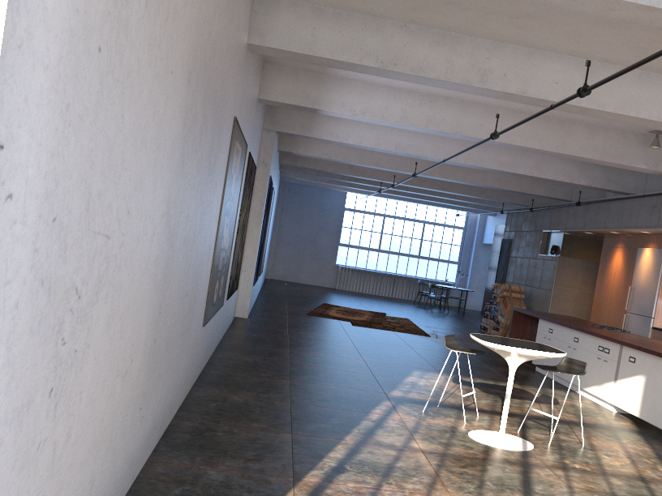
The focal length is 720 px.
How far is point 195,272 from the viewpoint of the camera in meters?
5.87

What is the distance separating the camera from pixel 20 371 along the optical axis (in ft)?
6.69

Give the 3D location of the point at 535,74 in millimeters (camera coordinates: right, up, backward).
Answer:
(2154, 1828, -7568)

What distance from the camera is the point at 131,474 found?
4.20m

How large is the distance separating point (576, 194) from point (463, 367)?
7.16 metres

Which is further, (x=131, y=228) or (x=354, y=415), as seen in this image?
(x=354, y=415)

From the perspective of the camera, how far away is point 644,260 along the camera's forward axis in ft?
42.6

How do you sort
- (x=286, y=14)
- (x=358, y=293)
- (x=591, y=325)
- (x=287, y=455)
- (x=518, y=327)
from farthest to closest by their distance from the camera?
(x=358, y=293), (x=518, y=327), (x=591, y=325), (x=286, y=14), (x=287, y=455)

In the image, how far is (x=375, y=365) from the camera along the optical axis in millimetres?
10111

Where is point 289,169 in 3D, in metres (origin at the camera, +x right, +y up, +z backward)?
(-1.19, 2.23, -20.72)

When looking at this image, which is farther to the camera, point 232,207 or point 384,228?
point 384,228

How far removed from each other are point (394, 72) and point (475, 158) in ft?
20.4

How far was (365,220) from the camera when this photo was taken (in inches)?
1047

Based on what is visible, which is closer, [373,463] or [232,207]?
[373,463]

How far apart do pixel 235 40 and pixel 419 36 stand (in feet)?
7.07

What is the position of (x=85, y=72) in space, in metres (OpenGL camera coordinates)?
(-0.74, 0.53, -2.23)

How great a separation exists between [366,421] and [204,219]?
243 centimetres

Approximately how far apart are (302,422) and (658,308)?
28.2 ft

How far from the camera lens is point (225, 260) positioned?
887cm

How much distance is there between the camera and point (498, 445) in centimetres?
650

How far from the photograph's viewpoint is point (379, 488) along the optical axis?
4843 millimetres

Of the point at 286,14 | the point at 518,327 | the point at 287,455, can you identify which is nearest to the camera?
the point at 287,455

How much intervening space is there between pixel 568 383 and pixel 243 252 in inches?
233
